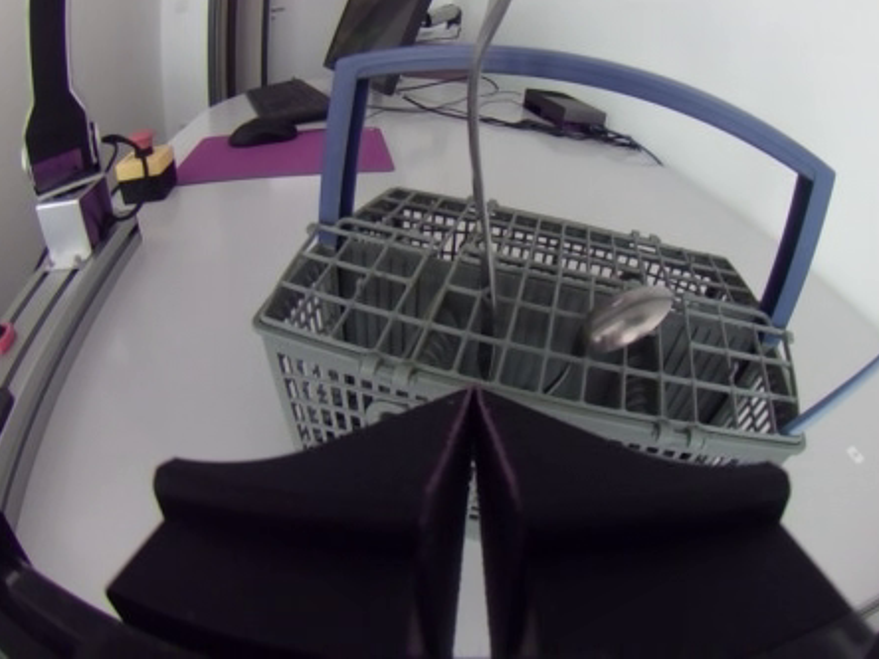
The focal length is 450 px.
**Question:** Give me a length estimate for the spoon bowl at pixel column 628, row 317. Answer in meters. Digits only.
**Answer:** 0.035

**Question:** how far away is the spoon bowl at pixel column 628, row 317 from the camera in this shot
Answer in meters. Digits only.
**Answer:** 0.149

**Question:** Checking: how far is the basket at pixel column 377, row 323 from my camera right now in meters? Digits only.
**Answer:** 0.163

